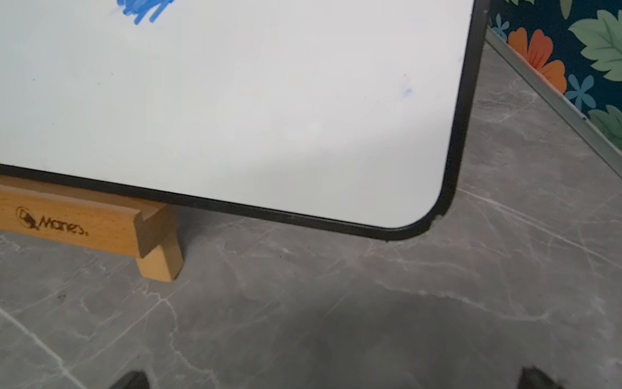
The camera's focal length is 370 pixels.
Input: Which object lies further away from the lens, the spot at <435, 87> or the spot at <203, 245>?
Output: spot at <203, 245>
Input: What's the range from the camera to the spot at <452, 133> (centimetres)? Digits only.
Output: 13.5
Input: Need the farther of the spot at <250, 197> and the spot at <424, 297> from the camera.
Output: spot at <424, 297>
Input: Does the gap between the lens and the spot at <116, 141> exceed 33 centimetres? (Y/N)
Output: N.
